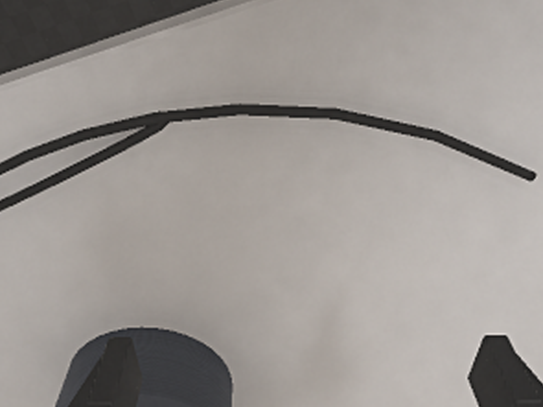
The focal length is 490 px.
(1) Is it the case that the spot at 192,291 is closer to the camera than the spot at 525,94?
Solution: No.
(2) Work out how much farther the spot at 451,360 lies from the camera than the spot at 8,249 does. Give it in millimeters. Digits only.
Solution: 58
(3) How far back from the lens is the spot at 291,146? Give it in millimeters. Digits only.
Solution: 226
